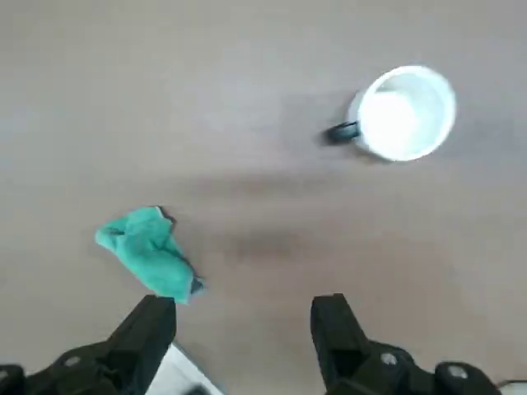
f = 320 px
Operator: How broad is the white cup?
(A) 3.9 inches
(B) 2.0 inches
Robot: (A) 3.9 inches
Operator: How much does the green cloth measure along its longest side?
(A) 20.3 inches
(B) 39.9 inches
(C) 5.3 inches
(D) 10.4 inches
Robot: (C) 5.3 inches
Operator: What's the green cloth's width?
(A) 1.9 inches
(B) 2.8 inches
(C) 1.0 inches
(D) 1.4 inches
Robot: (B) 2.8 inches
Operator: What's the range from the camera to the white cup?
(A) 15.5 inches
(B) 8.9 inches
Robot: (A) 15.5 inches
